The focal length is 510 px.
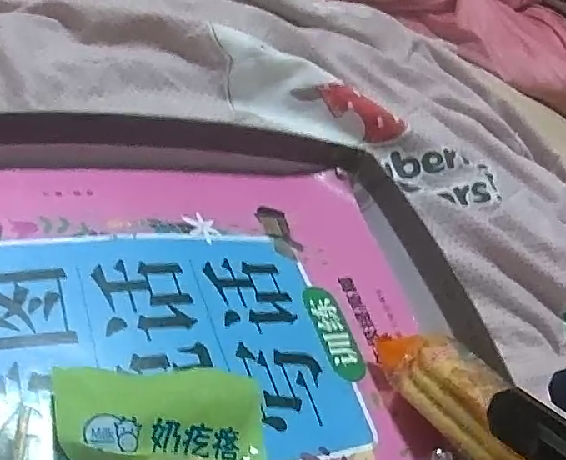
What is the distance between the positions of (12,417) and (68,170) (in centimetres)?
13.1

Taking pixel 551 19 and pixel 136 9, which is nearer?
pixel 136 9

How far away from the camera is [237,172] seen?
286 millimetres

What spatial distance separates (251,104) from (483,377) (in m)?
0.237

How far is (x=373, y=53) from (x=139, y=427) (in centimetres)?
44.4

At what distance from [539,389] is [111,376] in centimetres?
24.8

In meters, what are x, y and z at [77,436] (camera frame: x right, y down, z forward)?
(-0.059, 0.058, 0.131)

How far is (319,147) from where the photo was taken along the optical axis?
304 millimetres

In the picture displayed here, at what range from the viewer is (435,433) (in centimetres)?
21.7

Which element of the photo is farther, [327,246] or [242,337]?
[327,246]

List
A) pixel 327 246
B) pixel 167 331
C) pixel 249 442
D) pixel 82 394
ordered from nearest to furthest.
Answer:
pixel 82 394
pixel 249 442
pixel 167 331
pixel 327 246

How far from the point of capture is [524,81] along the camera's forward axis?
0.986 metres

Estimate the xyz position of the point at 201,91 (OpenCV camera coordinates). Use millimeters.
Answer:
(-52, -97, 345)

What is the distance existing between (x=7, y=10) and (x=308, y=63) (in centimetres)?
22.3

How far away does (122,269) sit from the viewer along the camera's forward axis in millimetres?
205

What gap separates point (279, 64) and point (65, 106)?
0.155 meters

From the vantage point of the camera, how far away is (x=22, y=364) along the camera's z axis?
156 mm

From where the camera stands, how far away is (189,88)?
13.40 inches

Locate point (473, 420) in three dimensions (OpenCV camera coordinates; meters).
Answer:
(0.079, 0.070, 0.187)

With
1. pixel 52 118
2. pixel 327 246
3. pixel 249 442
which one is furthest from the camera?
pixel 327 246

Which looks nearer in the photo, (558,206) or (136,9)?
(136,9)

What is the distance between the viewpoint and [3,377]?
0.150 m

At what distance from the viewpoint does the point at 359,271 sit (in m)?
0.271
